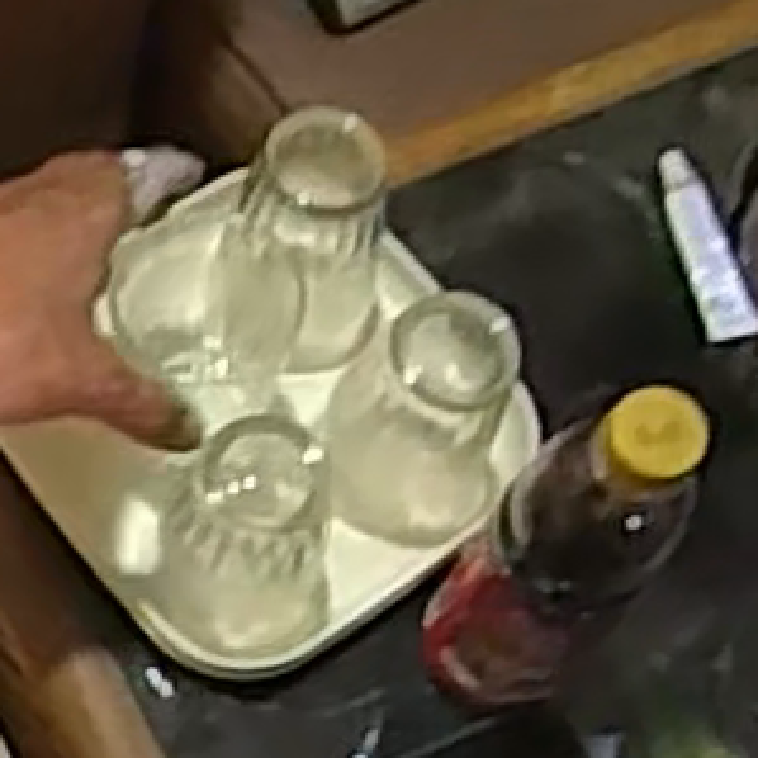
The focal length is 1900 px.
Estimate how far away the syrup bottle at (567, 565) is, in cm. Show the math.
Endpoints: (694, 396), (442, 690)
Physical size ≈ 13.0 cm
Size in the image = √((694 − 442)² + (690 − 396)²) = 387 px
Depth = focal length × physical size ÷ size in the image = 1900 × 13.0 ÷ 387 = 63.8 cm
